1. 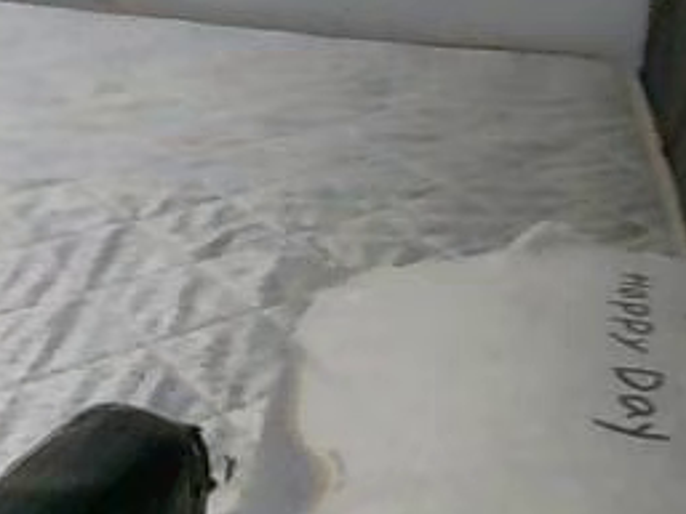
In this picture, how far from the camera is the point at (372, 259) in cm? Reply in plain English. The camera is 90.9 centimetres from the point at (372, 259).
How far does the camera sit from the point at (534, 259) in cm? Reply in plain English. 61.0 centimetres, roughly.
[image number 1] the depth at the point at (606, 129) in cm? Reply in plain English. I'd say 115.7 centimetres.
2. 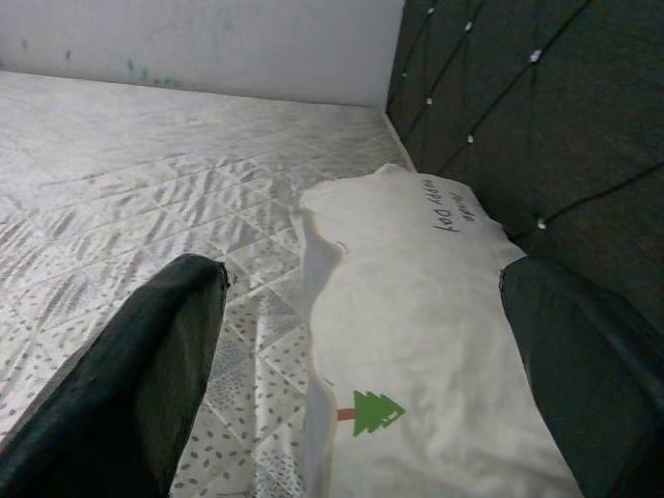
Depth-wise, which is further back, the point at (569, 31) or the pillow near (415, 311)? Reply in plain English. The point at (569, 31) is further.
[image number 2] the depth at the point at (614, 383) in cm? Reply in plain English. Somewhere near 6.6 centimetres.
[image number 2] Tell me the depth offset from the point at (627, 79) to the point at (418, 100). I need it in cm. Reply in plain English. Roughly 63.0 centimetres farther from the camera.
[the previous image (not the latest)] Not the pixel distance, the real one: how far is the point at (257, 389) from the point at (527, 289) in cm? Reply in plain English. I'd say 25.1 centimetres.
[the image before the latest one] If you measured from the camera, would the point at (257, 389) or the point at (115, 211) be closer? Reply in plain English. Looks like the point at (257, 389).
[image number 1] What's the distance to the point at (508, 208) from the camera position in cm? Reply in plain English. I'd say 99.4 centimetres.
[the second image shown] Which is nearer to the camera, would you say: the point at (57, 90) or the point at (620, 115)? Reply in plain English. Should be the point at (620, 115).
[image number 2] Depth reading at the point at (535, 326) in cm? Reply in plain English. I'd estimate 8.9 centimetres.
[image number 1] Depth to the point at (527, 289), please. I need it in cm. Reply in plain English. Estimated at 57.2 centimetres.
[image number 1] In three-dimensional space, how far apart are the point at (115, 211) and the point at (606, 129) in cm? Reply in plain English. Close to 51.7 centimetres.
